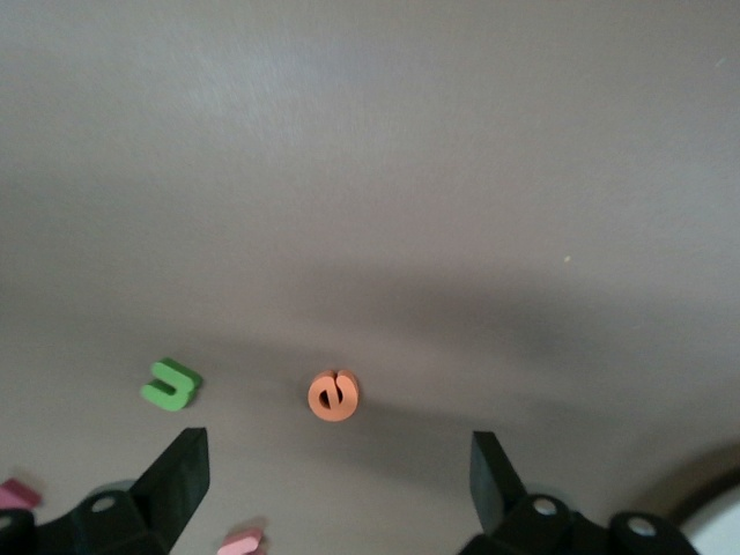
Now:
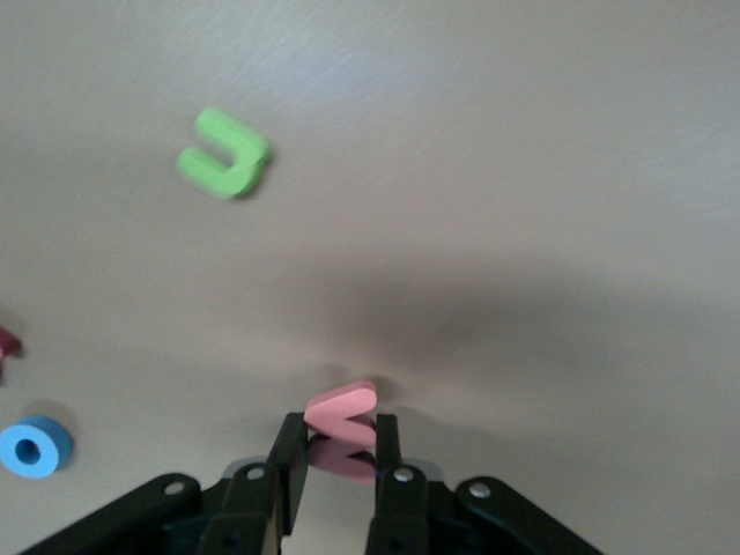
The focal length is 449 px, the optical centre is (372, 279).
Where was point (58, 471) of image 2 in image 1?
out of view
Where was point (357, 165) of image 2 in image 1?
[256, 386]
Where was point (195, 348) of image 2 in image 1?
hidden
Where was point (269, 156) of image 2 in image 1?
[200, 384]
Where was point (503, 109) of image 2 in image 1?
[343, 351]
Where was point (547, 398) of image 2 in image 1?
[395, 524]
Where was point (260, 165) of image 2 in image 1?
[194, 390]
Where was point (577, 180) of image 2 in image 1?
[395, 392]
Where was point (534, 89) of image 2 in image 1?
[361, 340]
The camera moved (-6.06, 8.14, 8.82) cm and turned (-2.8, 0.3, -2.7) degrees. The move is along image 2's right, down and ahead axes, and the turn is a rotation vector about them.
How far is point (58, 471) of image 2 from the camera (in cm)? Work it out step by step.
Same point in image 1: out of view, so can't triangulate
Depth ≈ 18.8 cm
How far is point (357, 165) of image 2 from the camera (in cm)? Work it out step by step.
Same point in image 1: (256, 386)
Lens distortion: small
Corrected for the turn = (256, 386) rotated by (2.8, -0.3, 2.7) degrees = (250, 358)
Disparity in y = 358 - 165 = 193 px
Pixels from centre = 358 - 279 = 79 px
Depth = (focal length * move down - pixels from centre * move ahead) / disparity = (449 * 8.14 - 79 * 8.82) / 193 = (3654.86 - 696.78) / 193 = 2958.08 / 193 = 15.3 cm
